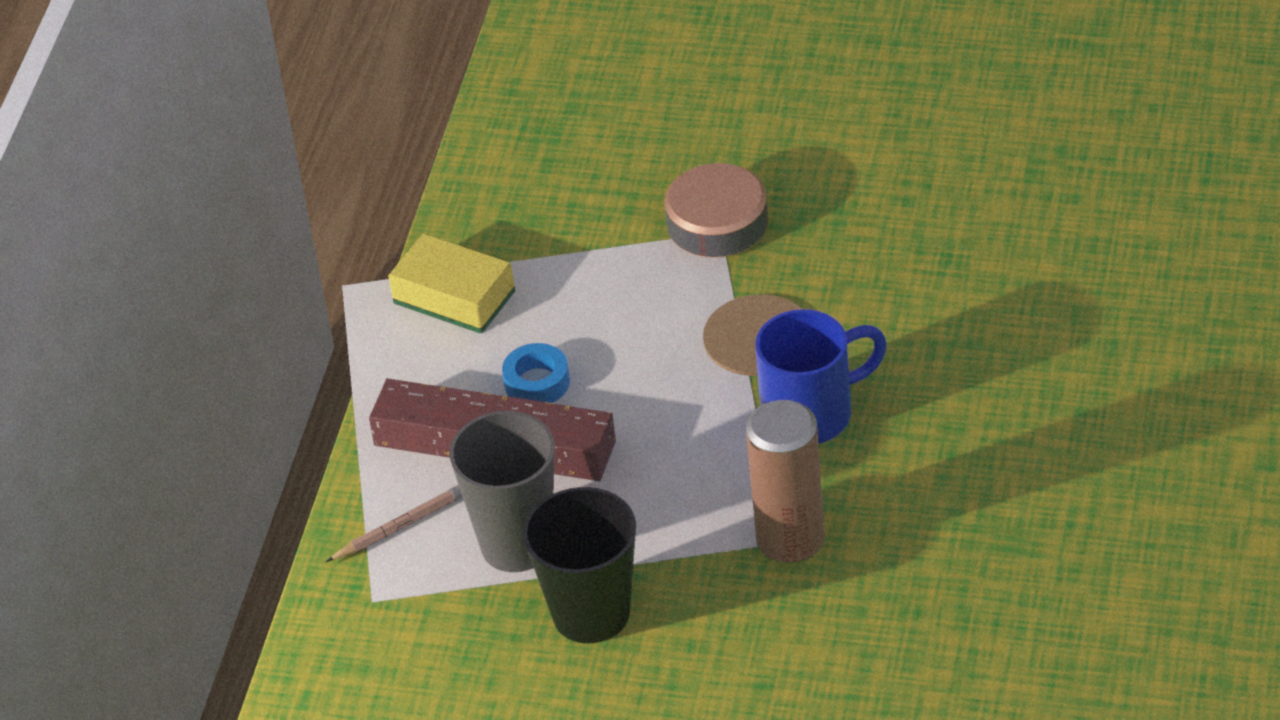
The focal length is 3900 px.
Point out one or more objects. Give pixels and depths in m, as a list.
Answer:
- box (451, 409): 3.081 m
- can (716, 210): 3.213 m

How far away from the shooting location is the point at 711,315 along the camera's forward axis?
3173 millimetres

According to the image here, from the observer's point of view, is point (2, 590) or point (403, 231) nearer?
point (2, 590)

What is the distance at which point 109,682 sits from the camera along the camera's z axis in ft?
11.797

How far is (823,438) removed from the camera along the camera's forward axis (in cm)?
306.9

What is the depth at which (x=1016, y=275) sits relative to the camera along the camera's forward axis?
318.4 cm

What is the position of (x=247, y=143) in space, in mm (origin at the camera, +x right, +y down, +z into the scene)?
(-388, -214, 3852)

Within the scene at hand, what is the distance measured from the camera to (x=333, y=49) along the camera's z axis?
4.563 m

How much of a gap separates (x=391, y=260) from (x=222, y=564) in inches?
21.05

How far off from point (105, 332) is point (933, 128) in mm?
771

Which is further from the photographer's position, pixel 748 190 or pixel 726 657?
pixel 748 190

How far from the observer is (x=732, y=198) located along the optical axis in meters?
3.222

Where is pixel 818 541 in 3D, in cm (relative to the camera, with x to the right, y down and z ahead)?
(13.7, 13.9, 298.2)

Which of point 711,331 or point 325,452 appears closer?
point 711,331

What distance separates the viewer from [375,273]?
14.099 feet

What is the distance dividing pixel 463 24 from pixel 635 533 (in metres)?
1.775

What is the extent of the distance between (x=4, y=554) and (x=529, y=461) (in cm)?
55.2

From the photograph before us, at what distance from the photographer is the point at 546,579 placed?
289.5cm
